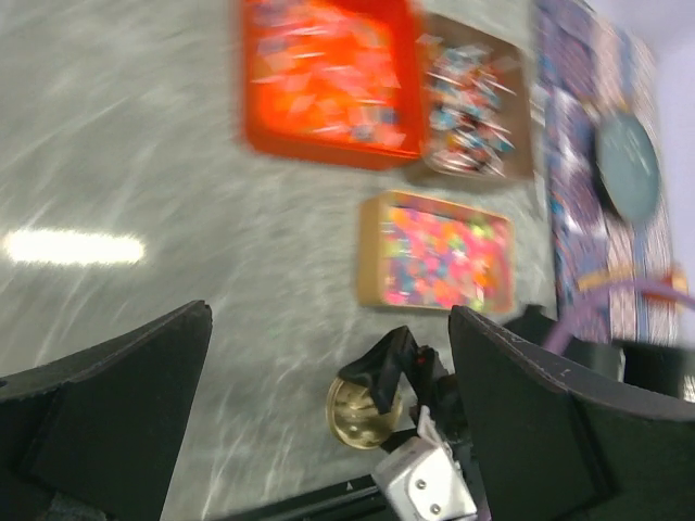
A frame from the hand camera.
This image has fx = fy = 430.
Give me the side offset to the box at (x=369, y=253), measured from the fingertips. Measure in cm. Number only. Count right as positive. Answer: 2.7
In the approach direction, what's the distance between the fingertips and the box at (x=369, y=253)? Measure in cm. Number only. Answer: 20.1
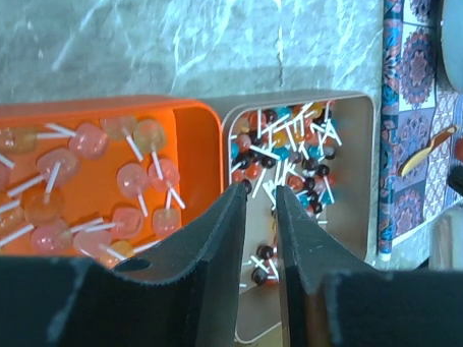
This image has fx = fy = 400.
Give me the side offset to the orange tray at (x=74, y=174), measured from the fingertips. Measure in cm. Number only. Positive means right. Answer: -12.2
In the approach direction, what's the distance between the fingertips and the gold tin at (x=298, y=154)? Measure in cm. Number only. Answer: 15.7
